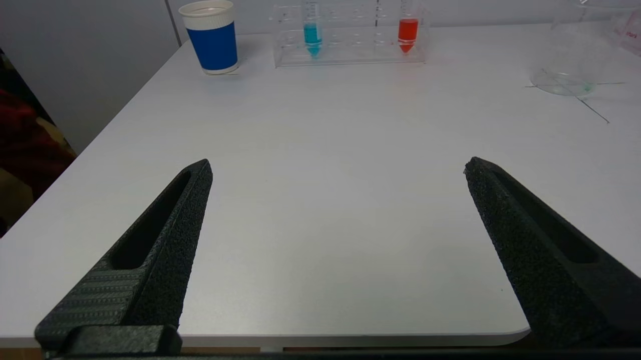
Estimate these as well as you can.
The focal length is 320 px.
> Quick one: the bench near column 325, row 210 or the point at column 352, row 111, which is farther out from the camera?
The point at column 352, row 111, it's more distant.
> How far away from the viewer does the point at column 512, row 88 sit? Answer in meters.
Somewhere near 0.421 meters.
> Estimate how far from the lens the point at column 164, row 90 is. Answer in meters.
Estimated at 0.467 meters.
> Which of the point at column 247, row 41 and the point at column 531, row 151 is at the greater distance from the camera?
I'd go with the point at column 247, row 41.
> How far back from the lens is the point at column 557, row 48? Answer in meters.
0.392 meters, roughly.
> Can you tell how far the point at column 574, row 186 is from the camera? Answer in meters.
Depth: 0.284 meters.
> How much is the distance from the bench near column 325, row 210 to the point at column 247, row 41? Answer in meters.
Around 0.448 meters.
